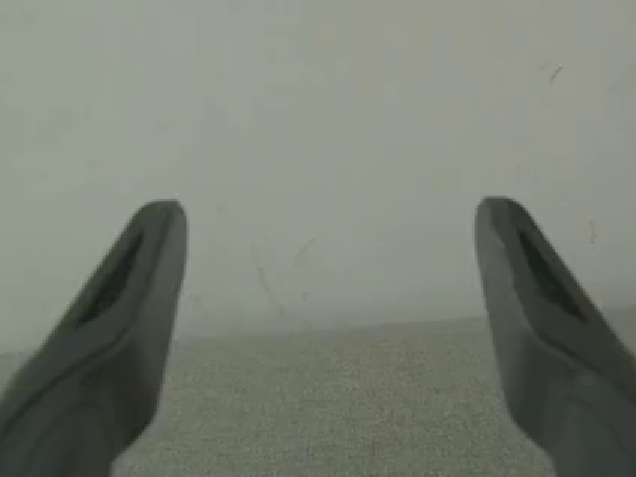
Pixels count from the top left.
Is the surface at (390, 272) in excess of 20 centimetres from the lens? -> yes
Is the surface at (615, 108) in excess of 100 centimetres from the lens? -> no
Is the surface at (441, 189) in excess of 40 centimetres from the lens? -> yes
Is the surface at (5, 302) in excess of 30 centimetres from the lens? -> yes
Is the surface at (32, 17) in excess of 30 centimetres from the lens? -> yes
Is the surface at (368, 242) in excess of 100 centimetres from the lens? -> no
